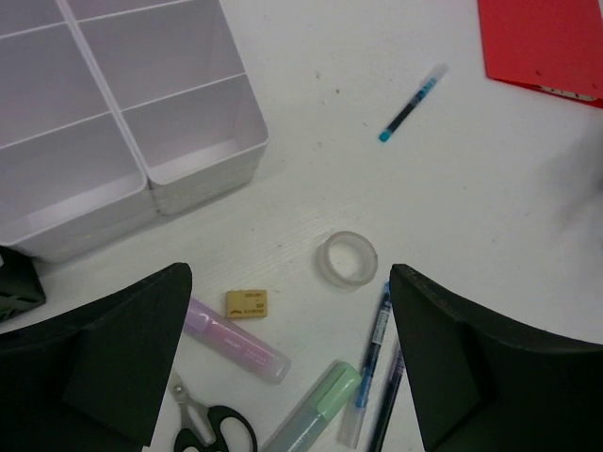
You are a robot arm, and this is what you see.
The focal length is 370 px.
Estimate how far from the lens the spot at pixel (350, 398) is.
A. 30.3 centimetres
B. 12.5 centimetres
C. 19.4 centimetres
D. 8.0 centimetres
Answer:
A
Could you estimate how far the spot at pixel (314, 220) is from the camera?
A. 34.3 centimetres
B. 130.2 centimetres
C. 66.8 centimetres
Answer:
A
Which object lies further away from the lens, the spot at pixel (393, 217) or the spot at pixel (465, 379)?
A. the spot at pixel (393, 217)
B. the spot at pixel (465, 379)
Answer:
A
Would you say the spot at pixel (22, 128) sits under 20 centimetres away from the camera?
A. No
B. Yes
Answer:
A
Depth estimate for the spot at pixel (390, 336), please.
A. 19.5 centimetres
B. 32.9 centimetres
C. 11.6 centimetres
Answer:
B
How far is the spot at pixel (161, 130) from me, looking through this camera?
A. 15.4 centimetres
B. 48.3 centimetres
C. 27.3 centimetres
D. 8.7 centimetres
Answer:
C
